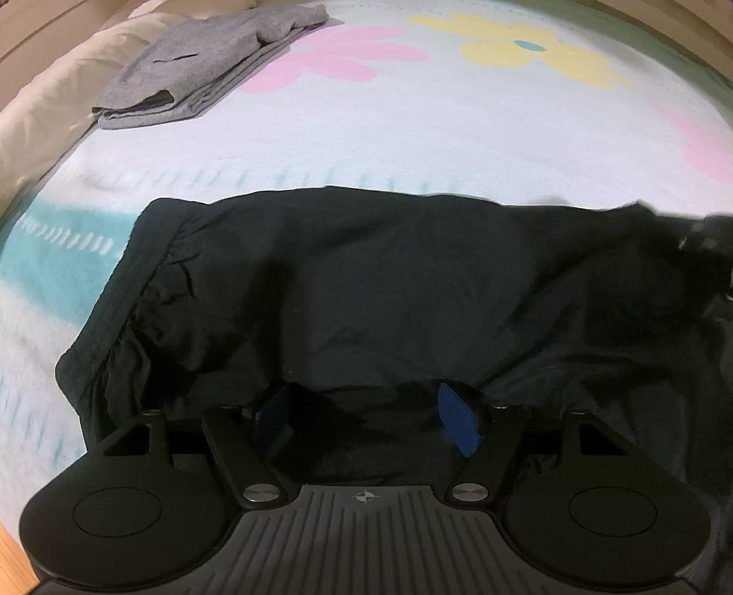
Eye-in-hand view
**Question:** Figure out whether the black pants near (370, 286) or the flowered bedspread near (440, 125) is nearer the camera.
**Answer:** The black pants sits closer.

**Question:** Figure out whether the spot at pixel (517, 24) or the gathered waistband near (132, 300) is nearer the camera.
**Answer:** The gathered waistband near (132, 300) sits closer.

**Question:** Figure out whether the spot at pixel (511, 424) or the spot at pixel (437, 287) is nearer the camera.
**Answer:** The spot at pixel (511, 424) sits closer.

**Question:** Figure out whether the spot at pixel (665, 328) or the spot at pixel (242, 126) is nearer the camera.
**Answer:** The spot at pixel (665, 328) sits closer.

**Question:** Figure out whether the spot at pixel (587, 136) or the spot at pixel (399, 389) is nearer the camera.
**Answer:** The spot at pixel (399, 389) sits closer.

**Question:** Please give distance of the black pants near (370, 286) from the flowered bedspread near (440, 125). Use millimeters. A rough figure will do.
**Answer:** Estimated: 191 millimetres.

